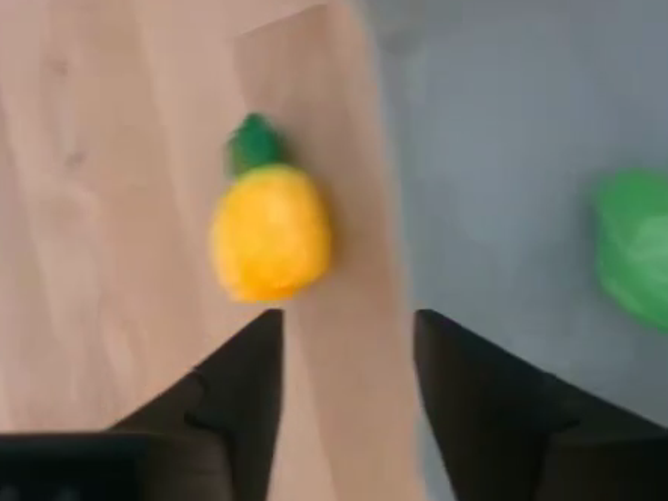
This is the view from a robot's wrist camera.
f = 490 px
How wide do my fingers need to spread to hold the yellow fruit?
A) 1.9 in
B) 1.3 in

A) 1.9 in

